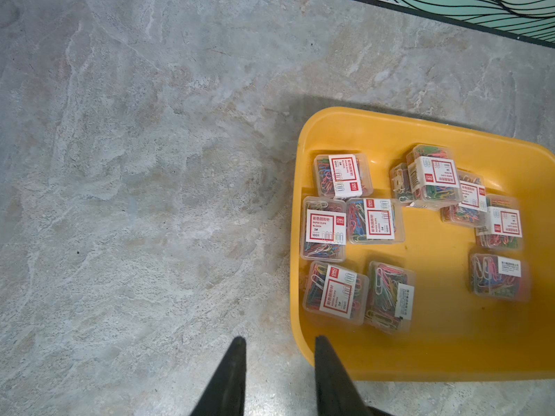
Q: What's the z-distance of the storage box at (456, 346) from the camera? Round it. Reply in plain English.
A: It's roughly 28 centimeters from the lens.
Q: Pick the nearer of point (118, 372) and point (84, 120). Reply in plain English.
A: The nearer one is point (118, 372).
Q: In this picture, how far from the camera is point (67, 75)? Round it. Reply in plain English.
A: It's 28 centimeters away.
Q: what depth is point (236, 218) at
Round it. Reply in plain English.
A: Somewhere near 28 centimeters.
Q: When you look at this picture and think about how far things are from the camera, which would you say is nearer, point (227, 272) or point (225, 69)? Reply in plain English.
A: The closer one is point (227, 272).
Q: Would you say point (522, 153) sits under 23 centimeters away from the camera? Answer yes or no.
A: No
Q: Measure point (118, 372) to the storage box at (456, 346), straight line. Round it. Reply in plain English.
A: Around 38 centimeters, point to point.
